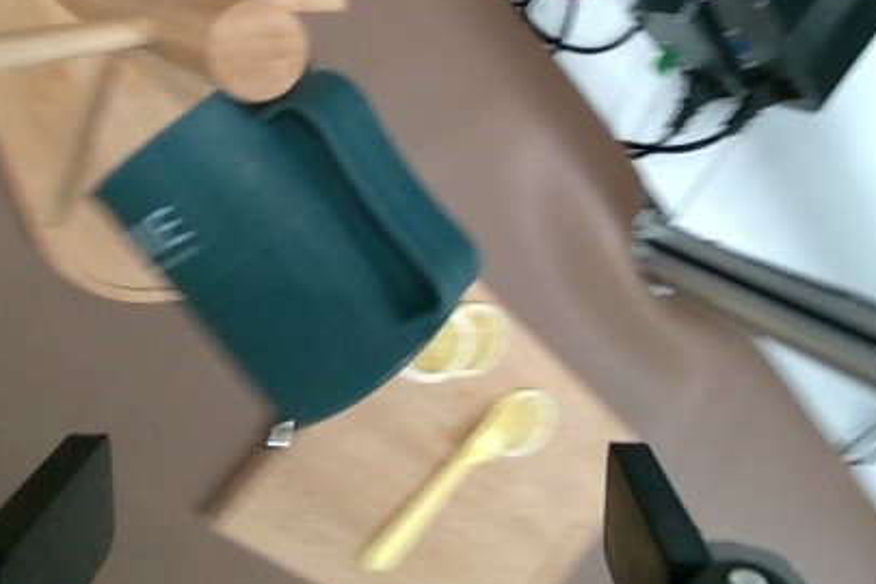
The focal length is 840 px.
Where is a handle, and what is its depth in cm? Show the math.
Position in the image: (386, 552)
Endpoints: (367, 570), (472, 458)
Apparent span = √((472 − 367)² + (570 − 458)²) = 154 px
Real span ≈ 11.2 cm
Depth = focal length × real span ÷ apparent span = 840 × 11.2 ÷ 154 = 61.1 cm
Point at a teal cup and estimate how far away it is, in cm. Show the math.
Position in the image: (284, 215)
Endpoints: (197, 107), (407, 359)
Apparent span = √((407 − 197)² + (359 − 107)²) = 328 px
Real span ≈ 8.4 cm
Depth = focal length × real span ÷ apparent span = 840 × 8.4 ÷ 328 = 21.5 cm
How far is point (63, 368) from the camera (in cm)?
48.6
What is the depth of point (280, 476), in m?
0.56
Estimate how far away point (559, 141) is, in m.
0.62
